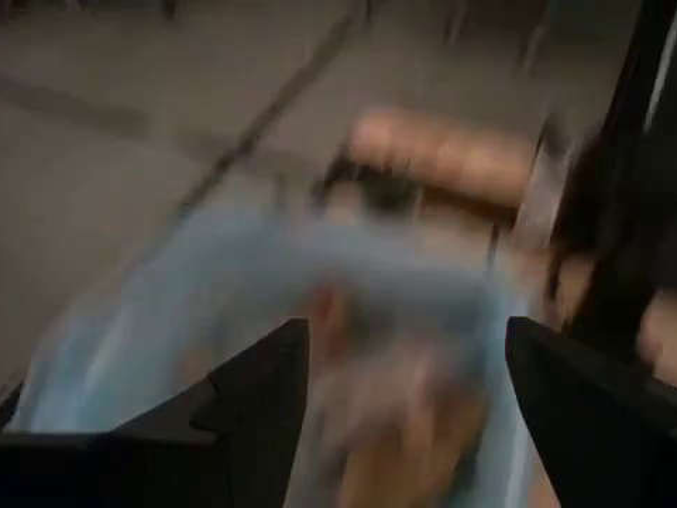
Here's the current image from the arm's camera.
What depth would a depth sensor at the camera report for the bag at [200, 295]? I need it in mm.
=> 322 mm
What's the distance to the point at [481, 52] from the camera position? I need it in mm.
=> 2613 mm
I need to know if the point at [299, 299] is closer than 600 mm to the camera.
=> yes
